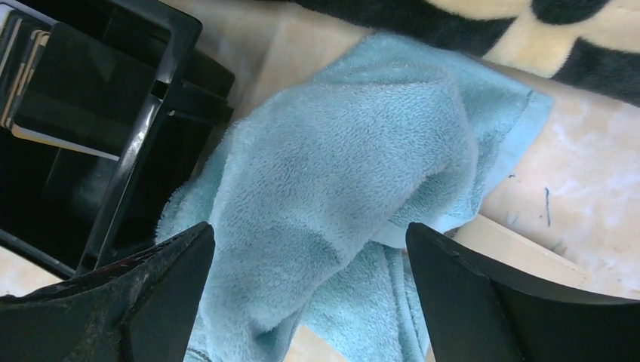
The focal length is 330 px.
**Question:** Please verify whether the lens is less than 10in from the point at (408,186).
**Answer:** Yes

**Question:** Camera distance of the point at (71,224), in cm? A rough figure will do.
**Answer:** Roughly 24cm

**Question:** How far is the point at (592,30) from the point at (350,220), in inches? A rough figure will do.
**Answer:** Roughly 5in

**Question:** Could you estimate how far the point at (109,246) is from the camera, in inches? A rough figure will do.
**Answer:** Roughly 6in

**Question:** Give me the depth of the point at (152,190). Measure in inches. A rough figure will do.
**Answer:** Roughly 7in

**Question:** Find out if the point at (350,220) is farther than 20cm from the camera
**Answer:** No

